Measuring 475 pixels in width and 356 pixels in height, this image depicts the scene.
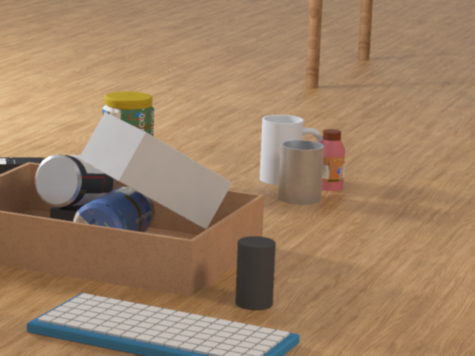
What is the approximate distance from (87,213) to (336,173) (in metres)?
0.551

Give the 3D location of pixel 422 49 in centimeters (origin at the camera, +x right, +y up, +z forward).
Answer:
(45.2, 31.4, 402.2)

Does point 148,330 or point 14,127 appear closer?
point 148,330

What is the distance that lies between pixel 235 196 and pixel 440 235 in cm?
32.4

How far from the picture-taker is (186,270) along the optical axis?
6.989 ft

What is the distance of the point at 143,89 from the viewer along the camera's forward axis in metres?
3.421

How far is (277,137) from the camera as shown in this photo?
2.687 meters

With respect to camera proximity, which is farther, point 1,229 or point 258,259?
point 1,229

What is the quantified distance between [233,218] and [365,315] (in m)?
0.258

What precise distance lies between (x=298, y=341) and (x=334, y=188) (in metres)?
0.733

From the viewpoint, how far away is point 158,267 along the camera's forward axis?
214.4cm

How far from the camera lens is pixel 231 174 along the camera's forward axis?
276.0 centimetres

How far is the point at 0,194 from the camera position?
240.4cm

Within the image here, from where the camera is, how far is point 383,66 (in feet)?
12.400

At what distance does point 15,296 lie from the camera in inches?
83.12

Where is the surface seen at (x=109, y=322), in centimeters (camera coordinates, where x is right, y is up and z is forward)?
(-15.4, -17.3, 198.0)

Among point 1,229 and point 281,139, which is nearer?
point 1,229

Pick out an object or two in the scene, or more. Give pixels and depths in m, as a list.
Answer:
- keyboard [156,330]: 1.961 m
- cylinder [255,273]: 2.080 m
